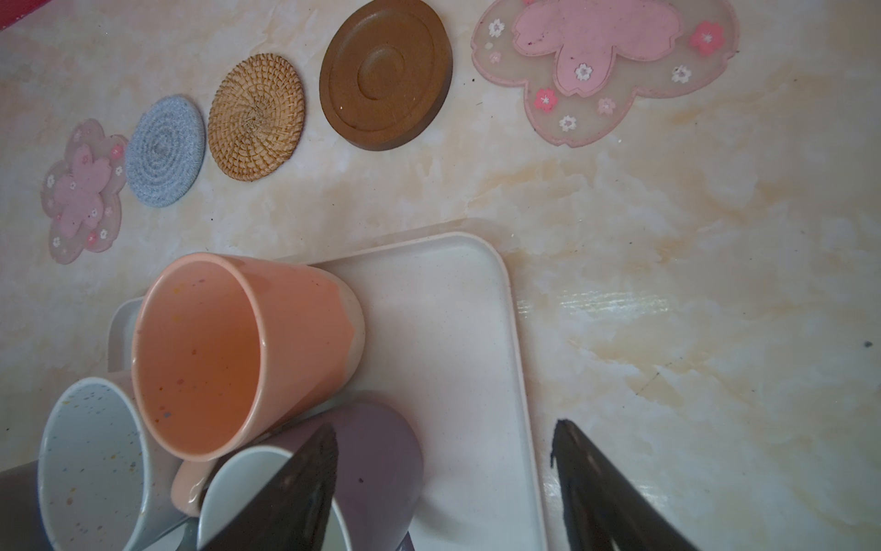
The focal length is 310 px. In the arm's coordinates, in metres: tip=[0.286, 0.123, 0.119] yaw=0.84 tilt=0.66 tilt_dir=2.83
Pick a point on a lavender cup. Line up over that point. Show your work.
Lavender cup: pixel (372, 453)
Spot straight below the gripper: (492, 378)
Offset right in the picture ≈ -0.055 m
Offset up in the picture ≈ -0.030 m
Picture right, in the arm's axes = (cos(yaw), sin(yaw)) = (cos(0.84), sin(0.84)) = (0.667, 0.745)
Picture up, in the arm's axes = (-sin(yaw), cos(yaw)) = (-0.745, 0.667)
Move = offset right * picture right + offset up * picture up = -0.055 * (0.667, 0.745) + (-0.030) * (-0.745, 0.667) = (-0.014, -0.061) m
Goal = tip + move = (0.286, 0.123) + (-0.014, -0.061) = (0.272, 0.062) m
Distance to move = sqrt((-0.014)^2 + (-0.061)^2) = 0.063 m
Already lined up (within 0.02 m)? 0.063 >= 0.02, so no
